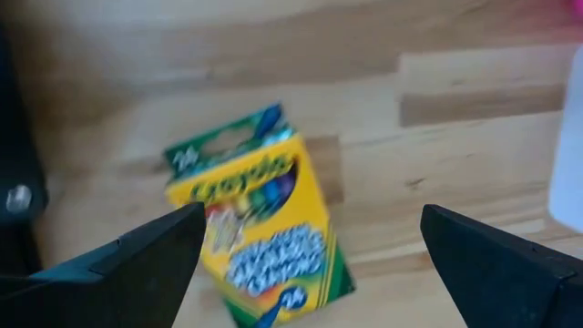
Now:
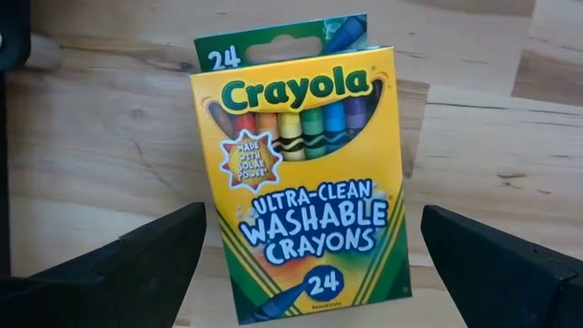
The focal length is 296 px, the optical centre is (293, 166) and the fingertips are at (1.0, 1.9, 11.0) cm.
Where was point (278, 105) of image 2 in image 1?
[230, 192]
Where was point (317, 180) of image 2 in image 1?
[271, 232]
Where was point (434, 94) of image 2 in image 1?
[344, 141]
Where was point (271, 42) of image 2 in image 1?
[216, 138]
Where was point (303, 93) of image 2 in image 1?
[246, 180]
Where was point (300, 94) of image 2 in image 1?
[244, 181]
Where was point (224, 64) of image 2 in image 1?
[186, 163]
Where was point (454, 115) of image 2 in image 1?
[363, 150]
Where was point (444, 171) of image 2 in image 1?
[366, 191]
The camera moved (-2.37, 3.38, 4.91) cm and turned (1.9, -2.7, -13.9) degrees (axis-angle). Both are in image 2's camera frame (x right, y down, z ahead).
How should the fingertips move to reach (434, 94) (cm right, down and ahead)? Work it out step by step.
In image 1: (344, 141)
Lens distortion: small
Corrected for the turn = (344, 141) rotated by (-1.9, 2.7, 13.9) degrees = (362, 165)
Shift in x = 362 - 434 = -72 px
Pixels from centre = 362 - 293 = 69 px
Depth = (focal length * move right - pixels from centre * move ahead) / shift = (296 * (-2.37) - 69 * 4.91) / (-72) = (-701.52 - 338.79) / (-72) = -1040.31 / (-72) = 14.4 cm
Right of the camera = (x - centre x) * depth / focal length = (434 - 293) * 14.4 / 296 = 6.9 cm
Down from the camera = (y - centre y) * depth / focal length = (94 - 166) * 14.4 / 296 = -3.5 cm
From the fingertips = (right, down, depth) - fingertips = (6.9, -3.5, 14.4) - (1.0, 1.9, 11.0) = (5.9, -5.4, 3.4) cm
Is that point where the fingertips would close? no
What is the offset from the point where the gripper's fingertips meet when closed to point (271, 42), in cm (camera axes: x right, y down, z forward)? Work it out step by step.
In image 1: (216, 138)
Lens distortion: small
Corrected for the turn = (216, 138) rotated by (-1.9, 2.7, 13.9) degrees = (238, 132)
Shift in y = 132 - 42 = 90 px
Pixels from centre = 132 - 166 = -34 px
Depth = (focal length * move down - pixels from centre * move ahead) / shift = (296 * 3.38 - (-34) * 4.91) / 90 = (1000.48 - (-166.94)) / 90 = 1167.42 / 90 = 13.0 cm
Right of the camera = (x - centre x) * depth / focal length = (271 - 293) * 13.0 / 296 = -1.0 cm
Down from the camera = (y - centre y) * depth / focal length = (42 - 166) * 13.0 / 296 = -5.4 cm
From the fingertips = (right, down, depth) - fingertips = (-1.0, -5.4, 13.0) - (1.0, 1.9, 11.0) = (-2.0, -7.3, 2.0) cm
Is that point where the fingertips would close? no
